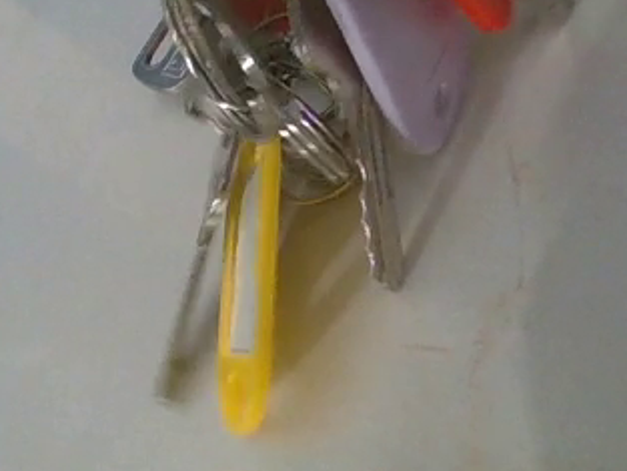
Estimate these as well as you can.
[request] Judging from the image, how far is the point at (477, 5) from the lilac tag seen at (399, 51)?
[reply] 2.0 cm
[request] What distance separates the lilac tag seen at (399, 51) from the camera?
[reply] 10.3 cm
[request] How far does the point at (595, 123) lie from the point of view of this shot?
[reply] 11.1 cm
